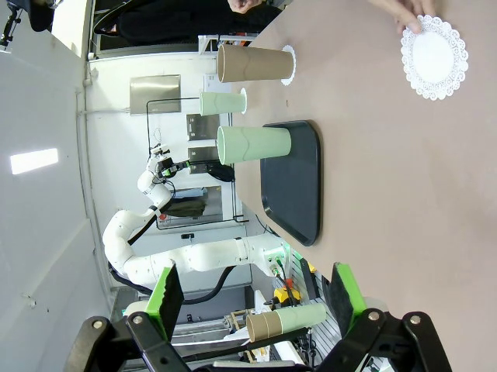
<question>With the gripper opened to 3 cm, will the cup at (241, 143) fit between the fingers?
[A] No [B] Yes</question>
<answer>A</answer>
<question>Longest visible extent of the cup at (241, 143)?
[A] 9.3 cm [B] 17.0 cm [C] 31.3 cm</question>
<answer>B</answer>
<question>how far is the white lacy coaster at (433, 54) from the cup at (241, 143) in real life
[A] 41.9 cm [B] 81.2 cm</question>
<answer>A</answer>
